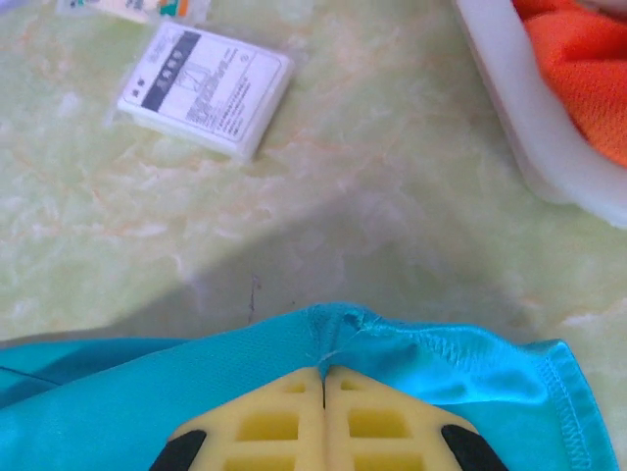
The spot at pixel column 313, row 104: how much farther than the spot at pixel column 341, row 454, in inches? Answer in JSON.
Answer: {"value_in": 7.1}
nearer the camera? the spot at pixel column 325, row 414 or the spot at pixel column 97, row 48
Answer in JSON.
Answer: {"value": "spot at pixel column 325, row 414"}
Relative to the camera, is the spot at pixel column 106, row 101 nearer than the spot at pixel column 599, row 69? Answer in JSON.
Answer: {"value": false}
Please report the distance between the lens and the spot at pixel column 335, row 83. (Unit: inches) Answer in JSON.
Answer: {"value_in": 9.4}
If I drew a straight line from the spot at pixel column 106, row 101 to the spot at pixel column 97, row 48, how long would it be, in inches? Answer in JSON.
Answer: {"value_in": 2.0}
Taking depth into account, what's the distance between the spot at pixel column 341, row 454 and the spot at pixel column 335, row 83, in inches? Answer in JSON.
Answer: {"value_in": 8.7}
